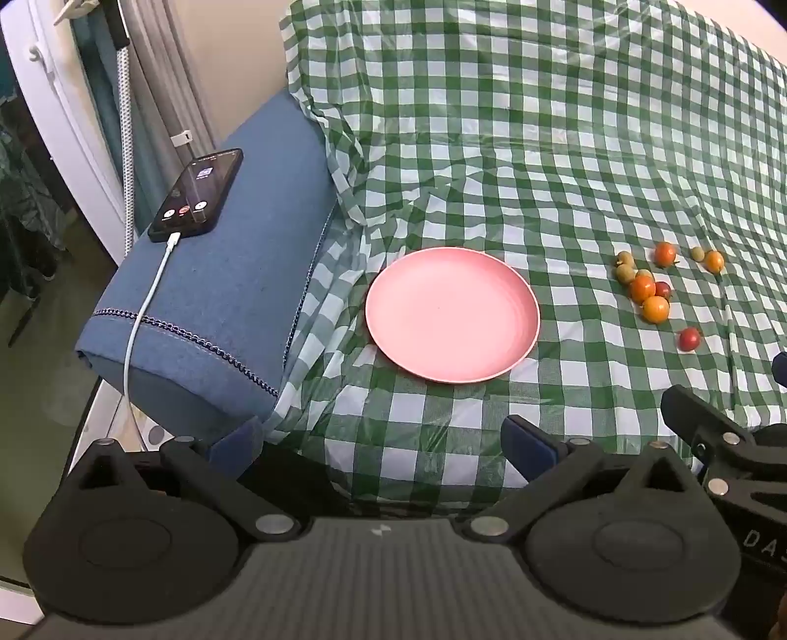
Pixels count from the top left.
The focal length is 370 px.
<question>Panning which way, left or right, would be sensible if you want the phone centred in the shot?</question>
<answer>Left.</answer>
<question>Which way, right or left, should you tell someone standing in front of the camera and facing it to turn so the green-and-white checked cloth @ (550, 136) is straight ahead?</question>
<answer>Left.</answer>
